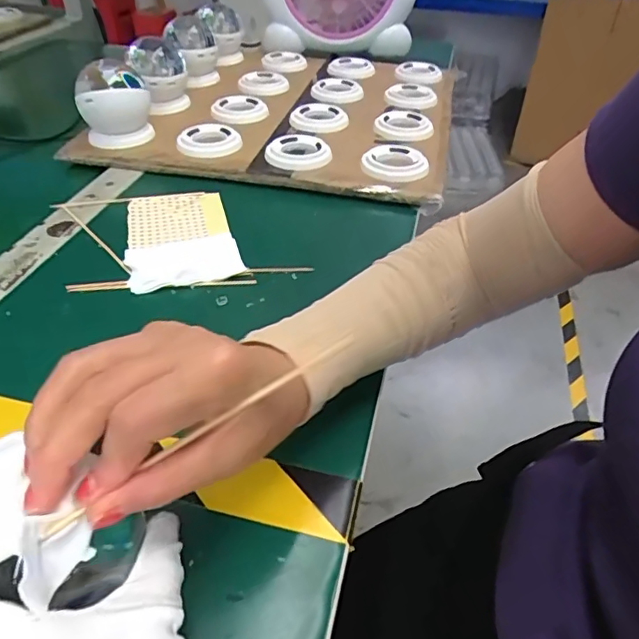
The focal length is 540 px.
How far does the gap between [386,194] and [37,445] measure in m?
0.43

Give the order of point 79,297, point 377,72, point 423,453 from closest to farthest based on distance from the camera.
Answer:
1. point 79,297
2. point 377,72
3. point 423,453

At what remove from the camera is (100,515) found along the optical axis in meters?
0.20

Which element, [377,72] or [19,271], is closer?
[19,271]

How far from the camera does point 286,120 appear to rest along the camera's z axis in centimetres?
68.8

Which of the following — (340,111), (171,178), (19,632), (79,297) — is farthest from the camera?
(340,111)

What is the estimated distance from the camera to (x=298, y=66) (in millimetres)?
895

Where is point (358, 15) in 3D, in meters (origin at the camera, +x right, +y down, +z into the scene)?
(0.073, -0.573, 1.026)

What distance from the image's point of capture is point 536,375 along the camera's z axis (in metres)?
1.55

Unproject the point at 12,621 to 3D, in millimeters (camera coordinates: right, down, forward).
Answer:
(-104, 102, 183)

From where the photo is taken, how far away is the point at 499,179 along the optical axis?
2.54m

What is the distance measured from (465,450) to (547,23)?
1.98 m

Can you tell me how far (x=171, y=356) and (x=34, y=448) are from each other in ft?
0.20

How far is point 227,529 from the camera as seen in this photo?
0.28 meters

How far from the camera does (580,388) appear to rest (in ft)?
4.67

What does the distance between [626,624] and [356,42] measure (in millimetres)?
952

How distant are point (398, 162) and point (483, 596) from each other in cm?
42.9

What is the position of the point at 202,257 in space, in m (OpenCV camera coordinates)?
(-0.099, -0.053, 0.460)

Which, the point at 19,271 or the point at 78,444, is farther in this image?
the point at 19,271

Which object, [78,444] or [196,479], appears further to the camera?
[196,479]

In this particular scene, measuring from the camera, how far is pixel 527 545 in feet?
1.19

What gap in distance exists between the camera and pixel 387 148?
0.61 m

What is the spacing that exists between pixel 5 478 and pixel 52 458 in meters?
0.03
